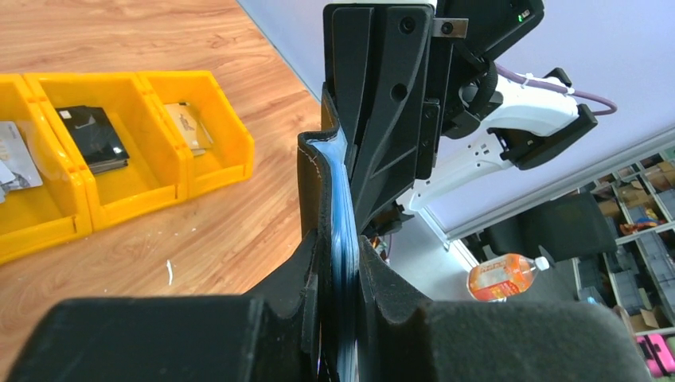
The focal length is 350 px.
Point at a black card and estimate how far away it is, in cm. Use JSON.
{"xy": [95, 134], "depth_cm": 43.8}
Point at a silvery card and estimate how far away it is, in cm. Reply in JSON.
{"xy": [16, 155], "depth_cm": 37.4}
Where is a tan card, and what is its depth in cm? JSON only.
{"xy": [187, 123], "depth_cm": 55.8}
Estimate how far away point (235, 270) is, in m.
0.51
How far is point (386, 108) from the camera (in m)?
0.17
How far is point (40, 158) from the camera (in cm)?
37.4
